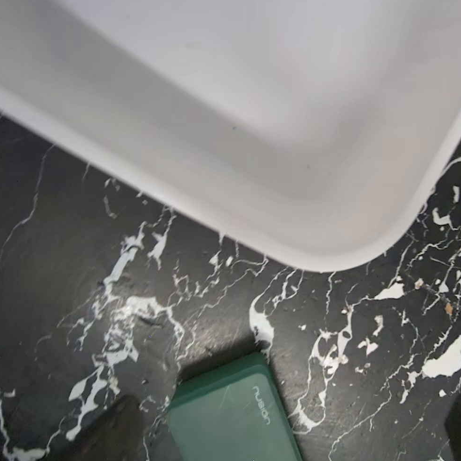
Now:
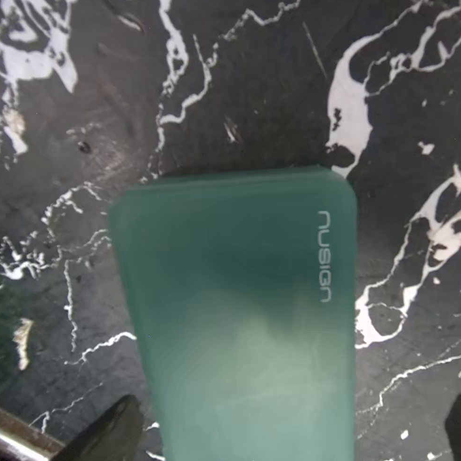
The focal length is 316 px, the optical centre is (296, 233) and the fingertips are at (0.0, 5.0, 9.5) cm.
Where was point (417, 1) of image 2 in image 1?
[275, 275]
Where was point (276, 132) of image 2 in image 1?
[230, 345]
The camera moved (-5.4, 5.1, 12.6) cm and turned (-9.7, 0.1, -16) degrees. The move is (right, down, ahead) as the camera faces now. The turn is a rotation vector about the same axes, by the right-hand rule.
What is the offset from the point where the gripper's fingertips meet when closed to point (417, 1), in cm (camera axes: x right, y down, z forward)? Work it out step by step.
Same point in image 1: (275, 275)
Lens distortion: small, but non-square pixels can throw off triangulation
Estimated depth ~ 9.5 cm
Right of the camera ~ 3.7 cm
Down from the camera ~ -6.6 cm
Offset = (right, down, depth) - fingertips = (3.7, -6.6, 9.5) - (0.0, 5.0, 9.5) = (3.7, -11.6, 0.0) cm
Is that point where the fingertips would close? no
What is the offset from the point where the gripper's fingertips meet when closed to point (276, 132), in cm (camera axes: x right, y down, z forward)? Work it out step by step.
Same point in image 1: (230, 345)
Lens distortion: small, but non-square pixels can throw off triangulation
Estimated depth ~ 10.4 cm
Right of the camera ~ -0.7 cm
Down from the camera ~ -3.1 cm
Offset = (right, down, depth) - fingertips = (-0.7, -3.1, 10.4) - (0.0, 5.0, 9.5) = (-0.7, -8.1, 0.9) cm
Is that point where the fingertips would close? no
